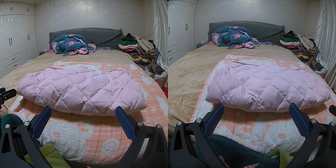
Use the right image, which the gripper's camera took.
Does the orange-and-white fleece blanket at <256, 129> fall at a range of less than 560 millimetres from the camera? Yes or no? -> yes
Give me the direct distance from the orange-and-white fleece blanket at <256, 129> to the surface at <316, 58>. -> approx. 2178 millimetres
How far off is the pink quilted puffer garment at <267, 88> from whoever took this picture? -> approx. 258 millimetres
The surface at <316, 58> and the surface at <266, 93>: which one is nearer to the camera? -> the surface at <266, 93>
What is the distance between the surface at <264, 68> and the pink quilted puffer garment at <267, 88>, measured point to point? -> approx. 134 millimetres
